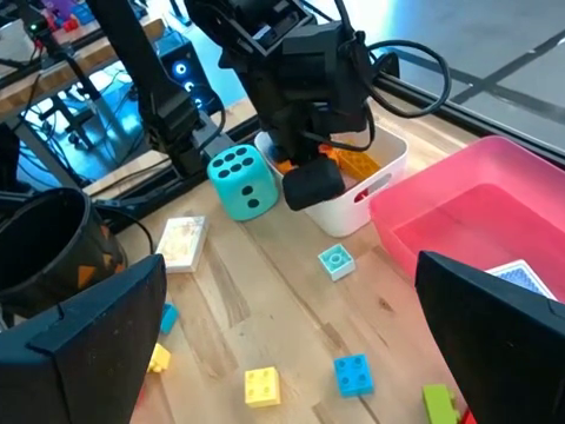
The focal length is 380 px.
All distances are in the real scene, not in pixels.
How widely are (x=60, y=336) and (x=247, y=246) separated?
1.580ft

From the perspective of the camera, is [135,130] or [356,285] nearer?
[356,285]

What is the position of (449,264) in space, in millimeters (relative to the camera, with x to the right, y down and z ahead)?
(41, 13, 96)

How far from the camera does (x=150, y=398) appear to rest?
16.84 inches

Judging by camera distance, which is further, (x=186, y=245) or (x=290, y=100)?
(x=186, y=245)

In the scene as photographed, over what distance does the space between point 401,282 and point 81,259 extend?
380 mm

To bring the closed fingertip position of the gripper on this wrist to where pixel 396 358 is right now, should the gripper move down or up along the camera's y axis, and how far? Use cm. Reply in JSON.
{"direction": "down", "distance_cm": 13.0}

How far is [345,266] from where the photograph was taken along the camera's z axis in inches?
17.88

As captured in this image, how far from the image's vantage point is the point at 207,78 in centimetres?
256.9

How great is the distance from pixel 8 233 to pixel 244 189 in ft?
1.108

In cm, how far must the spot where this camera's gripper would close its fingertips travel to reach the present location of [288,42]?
27.7

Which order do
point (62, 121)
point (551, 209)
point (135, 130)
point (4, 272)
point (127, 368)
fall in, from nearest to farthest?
point (127, 368)
point (551, 209)
point (4, 272)
point (135, 130)
point (62, 121)

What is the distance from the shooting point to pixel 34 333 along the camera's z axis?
6.2 cm

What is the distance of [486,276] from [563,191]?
423mm

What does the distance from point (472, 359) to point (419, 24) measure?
2.987 m

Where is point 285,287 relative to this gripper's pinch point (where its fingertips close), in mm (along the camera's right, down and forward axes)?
(-2, 77, 371)

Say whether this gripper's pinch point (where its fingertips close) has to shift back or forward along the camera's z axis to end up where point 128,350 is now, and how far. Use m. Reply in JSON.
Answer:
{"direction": "back", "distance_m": 0.029}

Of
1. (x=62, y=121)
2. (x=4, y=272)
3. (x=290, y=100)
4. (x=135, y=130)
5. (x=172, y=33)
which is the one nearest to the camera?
(x=290, y=100)

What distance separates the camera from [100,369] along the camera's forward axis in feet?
0.228

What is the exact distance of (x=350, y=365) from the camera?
37.9 centimetres

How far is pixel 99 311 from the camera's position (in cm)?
7.0

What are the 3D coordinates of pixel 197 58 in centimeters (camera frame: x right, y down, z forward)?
(-51.8, -93.1, 228.9)

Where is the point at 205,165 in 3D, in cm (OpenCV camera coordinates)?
(-13.5, -8.1, 66.2)

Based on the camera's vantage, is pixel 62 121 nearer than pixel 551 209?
No

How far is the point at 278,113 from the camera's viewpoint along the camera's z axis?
0.391m

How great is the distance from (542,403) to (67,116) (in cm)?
321.7

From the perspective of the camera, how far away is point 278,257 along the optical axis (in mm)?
516
